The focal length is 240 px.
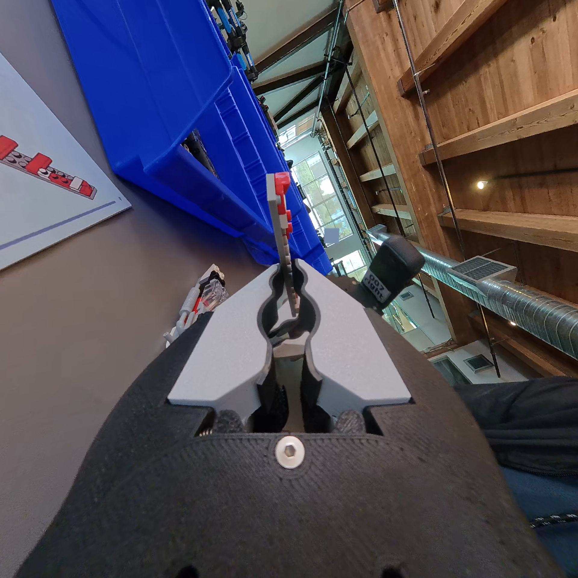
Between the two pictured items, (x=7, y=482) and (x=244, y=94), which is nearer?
(x=7, y=482)

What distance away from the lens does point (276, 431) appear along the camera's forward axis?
21.0cm

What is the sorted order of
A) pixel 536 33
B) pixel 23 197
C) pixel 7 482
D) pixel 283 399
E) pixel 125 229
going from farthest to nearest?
pixel 536 33, pixel 283 399, pixel 125 229, pixel 23 197, pixel 7 482

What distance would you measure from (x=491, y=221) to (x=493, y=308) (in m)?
1.282

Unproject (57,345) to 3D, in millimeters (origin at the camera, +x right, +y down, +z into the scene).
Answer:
(-89, 22, 94)

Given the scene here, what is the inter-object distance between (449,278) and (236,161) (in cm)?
448.6

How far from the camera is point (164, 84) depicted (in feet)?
0.484

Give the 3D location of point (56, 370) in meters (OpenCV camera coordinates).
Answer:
(-0.086, 0.030, 0.089)

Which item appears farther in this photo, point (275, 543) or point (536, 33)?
point (536, 33)

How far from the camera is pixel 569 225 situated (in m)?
2.533

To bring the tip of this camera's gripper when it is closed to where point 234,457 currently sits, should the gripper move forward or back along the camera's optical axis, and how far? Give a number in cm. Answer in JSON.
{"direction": "back", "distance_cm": 10.3}

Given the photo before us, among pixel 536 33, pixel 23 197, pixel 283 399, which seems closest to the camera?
pixel 23 197

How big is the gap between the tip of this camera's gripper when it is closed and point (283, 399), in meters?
0.150

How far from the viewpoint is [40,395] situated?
82 millimetres

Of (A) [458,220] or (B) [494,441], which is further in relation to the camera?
(A) [458,220]

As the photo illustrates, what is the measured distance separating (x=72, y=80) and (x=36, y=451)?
0.739 ft

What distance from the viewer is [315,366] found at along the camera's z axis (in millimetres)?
73

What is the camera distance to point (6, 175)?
10.1cm

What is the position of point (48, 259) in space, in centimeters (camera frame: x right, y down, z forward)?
(-10.3, -1.3, 10.4)

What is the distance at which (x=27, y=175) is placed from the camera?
11.0cm

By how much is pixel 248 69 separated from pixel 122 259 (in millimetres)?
2765

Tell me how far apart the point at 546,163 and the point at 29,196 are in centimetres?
411.9

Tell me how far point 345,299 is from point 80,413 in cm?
11.0

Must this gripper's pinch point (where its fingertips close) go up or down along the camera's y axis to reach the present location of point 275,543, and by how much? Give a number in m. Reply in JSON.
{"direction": "down", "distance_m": 0.057}

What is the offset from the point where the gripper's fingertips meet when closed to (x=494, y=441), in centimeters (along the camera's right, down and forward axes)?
(27.8, 22.3, 17.6)

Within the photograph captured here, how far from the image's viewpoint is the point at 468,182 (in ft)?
12.847

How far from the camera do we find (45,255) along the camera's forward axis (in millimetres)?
103
